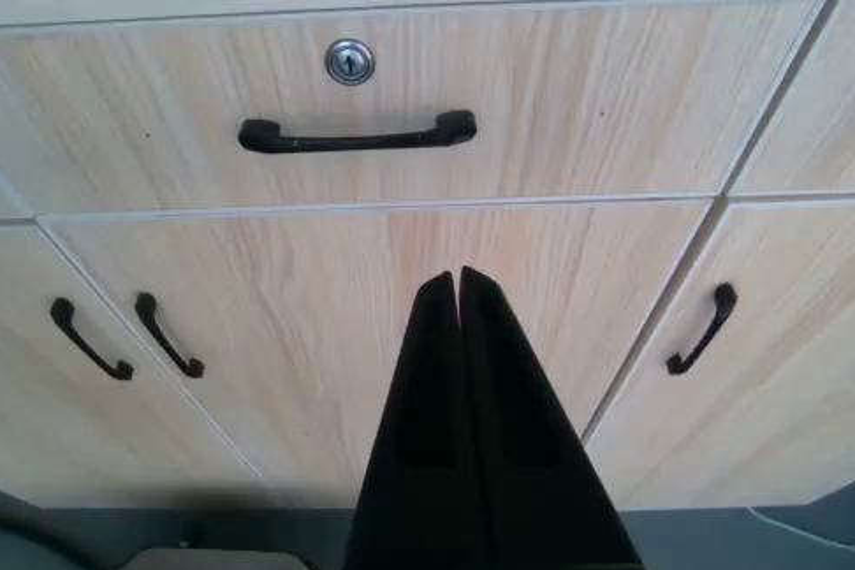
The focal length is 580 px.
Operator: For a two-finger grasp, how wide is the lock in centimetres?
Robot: 2.5 centimetres
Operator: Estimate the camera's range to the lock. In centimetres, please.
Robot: 29.4 centimetres
